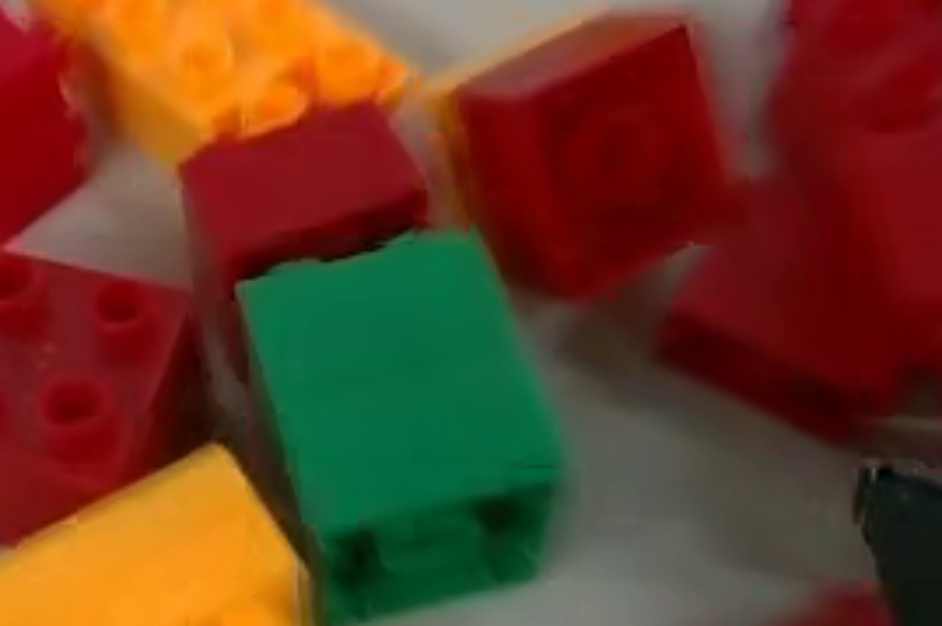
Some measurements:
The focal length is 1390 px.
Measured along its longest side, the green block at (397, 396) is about 2 inches.
